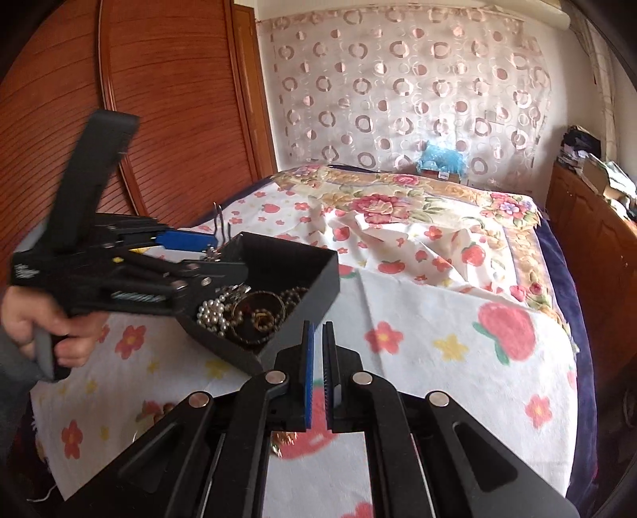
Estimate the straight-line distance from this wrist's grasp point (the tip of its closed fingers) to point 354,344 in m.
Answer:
0.10

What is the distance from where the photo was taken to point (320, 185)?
1.20 meters

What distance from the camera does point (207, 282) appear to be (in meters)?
0.15

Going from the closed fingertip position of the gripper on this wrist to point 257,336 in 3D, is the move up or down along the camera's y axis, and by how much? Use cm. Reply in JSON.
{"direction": "down", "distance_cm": 3.0}

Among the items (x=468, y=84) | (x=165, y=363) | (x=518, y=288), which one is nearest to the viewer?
(x=165, y=363)

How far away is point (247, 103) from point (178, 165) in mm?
537

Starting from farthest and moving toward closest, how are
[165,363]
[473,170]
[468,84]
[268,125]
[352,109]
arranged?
1. [268,125]
2. [352,109]
3. [473,170]
4. [468,84]
5. [165,363]

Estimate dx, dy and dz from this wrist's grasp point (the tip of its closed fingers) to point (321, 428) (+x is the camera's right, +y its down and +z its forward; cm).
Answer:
(0.2, 8.5, 2.8)

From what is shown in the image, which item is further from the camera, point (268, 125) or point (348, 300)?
point (268, 125)

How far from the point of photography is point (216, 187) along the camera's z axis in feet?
3.52

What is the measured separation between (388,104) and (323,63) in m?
0.64

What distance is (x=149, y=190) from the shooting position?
746mm

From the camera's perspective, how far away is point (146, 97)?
577mm

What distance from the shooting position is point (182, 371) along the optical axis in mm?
204

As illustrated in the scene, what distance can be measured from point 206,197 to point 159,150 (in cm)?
34.6

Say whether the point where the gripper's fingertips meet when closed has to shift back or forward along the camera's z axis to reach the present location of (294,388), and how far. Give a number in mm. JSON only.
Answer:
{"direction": "back", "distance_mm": 52}

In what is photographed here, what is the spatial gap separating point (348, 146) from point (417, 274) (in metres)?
1.63

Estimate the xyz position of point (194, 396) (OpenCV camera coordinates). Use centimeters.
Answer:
(-4.1, 4.2, 6.6)

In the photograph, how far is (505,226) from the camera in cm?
80.7

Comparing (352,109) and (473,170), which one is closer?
(473,170)

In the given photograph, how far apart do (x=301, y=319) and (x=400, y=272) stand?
20.51 inches

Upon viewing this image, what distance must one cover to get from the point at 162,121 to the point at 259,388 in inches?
41.59

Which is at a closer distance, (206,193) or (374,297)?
(374,297)

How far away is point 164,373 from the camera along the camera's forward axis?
20.1 cm

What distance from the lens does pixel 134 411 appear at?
16.3 cm

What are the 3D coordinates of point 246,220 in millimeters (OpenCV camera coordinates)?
(-270, -184, 896)

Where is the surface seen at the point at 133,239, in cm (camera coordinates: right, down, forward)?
(-14.8, -2.4, 15.6)
